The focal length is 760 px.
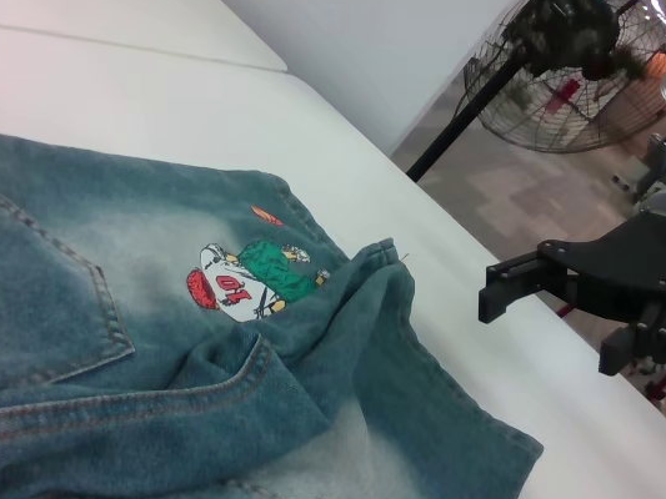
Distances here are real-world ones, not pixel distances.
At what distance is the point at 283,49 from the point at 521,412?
2.010 feet

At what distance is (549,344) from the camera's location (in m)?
0.76

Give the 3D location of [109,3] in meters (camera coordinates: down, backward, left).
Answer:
(-0.234, -0.726, 0.212)

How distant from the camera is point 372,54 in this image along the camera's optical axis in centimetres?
97.3

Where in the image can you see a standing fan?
[577,55]

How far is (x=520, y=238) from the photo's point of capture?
12.089 ft

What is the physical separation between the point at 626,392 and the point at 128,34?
610mm

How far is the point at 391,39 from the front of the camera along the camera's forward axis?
960mm

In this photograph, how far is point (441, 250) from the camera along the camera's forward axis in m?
0.78

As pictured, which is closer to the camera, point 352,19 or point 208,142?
point 208,142

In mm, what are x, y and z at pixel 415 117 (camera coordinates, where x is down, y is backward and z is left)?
(-168, -972, -105)

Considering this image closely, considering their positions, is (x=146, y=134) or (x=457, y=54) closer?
(x=146, y=134)

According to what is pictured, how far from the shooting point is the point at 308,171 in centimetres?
71.5

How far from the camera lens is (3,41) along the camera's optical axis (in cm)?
53.0

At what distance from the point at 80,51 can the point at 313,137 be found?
0.895 feet

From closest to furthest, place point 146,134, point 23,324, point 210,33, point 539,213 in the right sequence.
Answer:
1. point 23,324
2. point 146,134
3. point 210,33
4. point 539,213

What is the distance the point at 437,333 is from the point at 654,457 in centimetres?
25.9

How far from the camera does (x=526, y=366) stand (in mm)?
683
